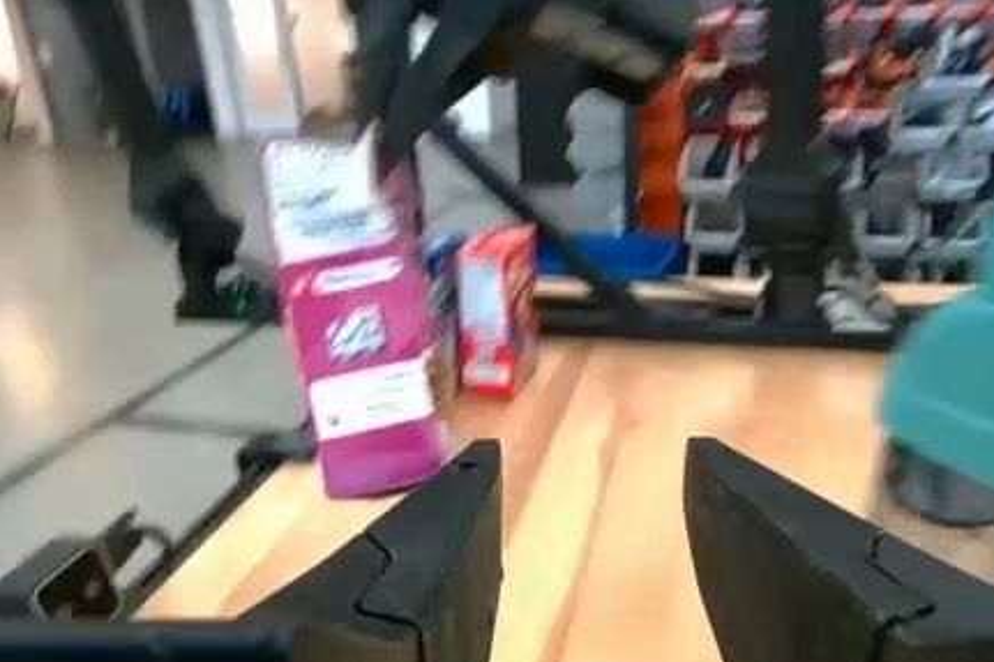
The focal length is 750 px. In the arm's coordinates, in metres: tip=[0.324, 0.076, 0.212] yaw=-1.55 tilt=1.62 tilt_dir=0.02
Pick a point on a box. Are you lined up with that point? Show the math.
Box: pixel (342, 326)
Where the gripper would land if lowered vertically: below the image
Offset right in the image ~ -0.068 m
Offset up in the image ~ 0.128 m
Image right, in the arm's axes = (cos(yaw), sin(yaw)) = (cos(-1.55), sin(-1.55)) = (0.021, -1.000)
Image up, in the arm's axes = (-sin(yaw), cos(yaw)) = (1.000, 0.021)
Move = offset right * image right + offset up * image up = -0.068 * (0.021, -1.000) + 0.128 * (1.000, 0.021) = (0.127, 0.071) m
New position = tip + move = (0.324, 0.076) + (0.127, 0.071) = (0.451, 0.147) m
Length of the move = sqrt(0.127**2 + 0.071**2) = 0.145 m
Lined up (within 0.02 m)? 0.145 >= 0.02, so no
